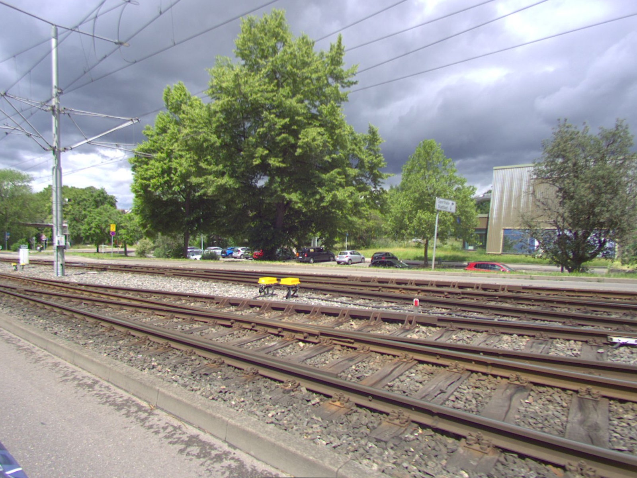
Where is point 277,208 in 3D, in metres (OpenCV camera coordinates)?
(-2.91, -2.12, 28.04)

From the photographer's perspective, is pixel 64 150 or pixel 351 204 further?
pixel 351 204

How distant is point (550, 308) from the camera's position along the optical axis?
25.6 ft

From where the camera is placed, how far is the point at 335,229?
2785cm

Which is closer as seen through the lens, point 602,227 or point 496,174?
point 602,227

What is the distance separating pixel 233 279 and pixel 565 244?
17.7m

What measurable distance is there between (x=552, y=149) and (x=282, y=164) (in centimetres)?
1311

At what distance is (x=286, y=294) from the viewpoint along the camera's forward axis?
1024 centimetres

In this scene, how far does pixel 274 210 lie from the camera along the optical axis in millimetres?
28848

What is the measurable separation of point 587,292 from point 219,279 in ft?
33.5

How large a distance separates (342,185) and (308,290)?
13.9 m

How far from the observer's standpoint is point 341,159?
23494 millimetres

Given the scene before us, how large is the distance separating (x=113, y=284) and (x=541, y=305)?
12.7 metres

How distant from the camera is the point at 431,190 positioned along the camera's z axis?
118 feet

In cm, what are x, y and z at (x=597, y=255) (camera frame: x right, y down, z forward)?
(1346, 79, 2001)

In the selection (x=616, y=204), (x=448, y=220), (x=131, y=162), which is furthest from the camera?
(x=448, y=220)

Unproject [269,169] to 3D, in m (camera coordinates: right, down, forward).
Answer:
(-3.01, -4.07, 23.94)

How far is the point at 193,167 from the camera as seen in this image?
2378 centimetres

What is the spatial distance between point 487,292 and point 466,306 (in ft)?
4.98

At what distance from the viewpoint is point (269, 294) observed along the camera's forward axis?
31.8 ft

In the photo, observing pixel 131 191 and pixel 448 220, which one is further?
pixel 448 220

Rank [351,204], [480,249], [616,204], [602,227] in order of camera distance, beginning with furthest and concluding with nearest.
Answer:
[480,249] → [351,204] → [602,227] → [616,204]

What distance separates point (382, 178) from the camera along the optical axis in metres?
26.4
